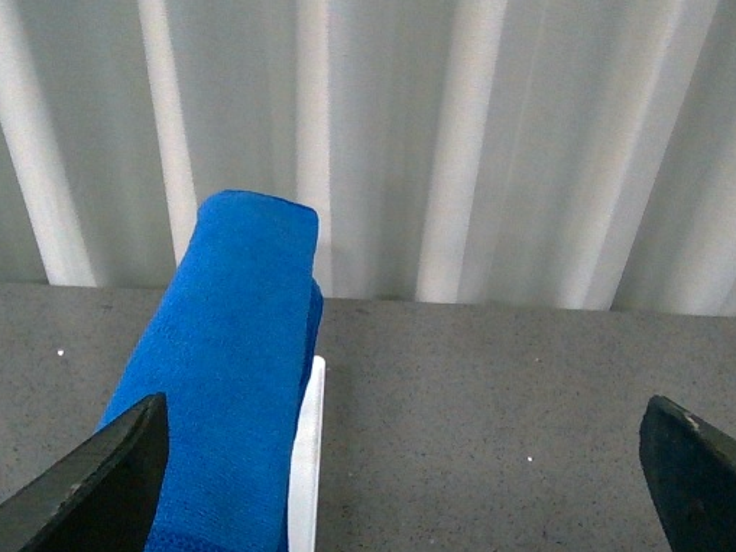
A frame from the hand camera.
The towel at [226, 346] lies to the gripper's left.
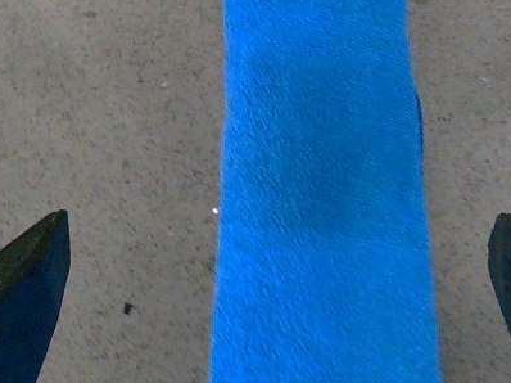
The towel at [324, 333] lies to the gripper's right.
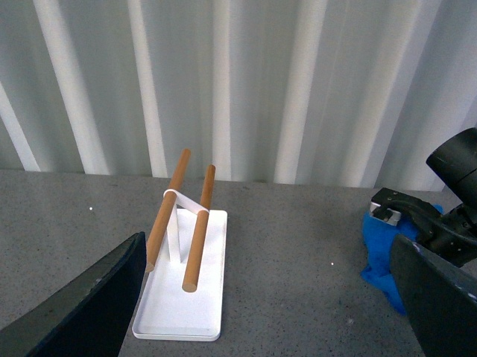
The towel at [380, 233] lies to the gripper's right.
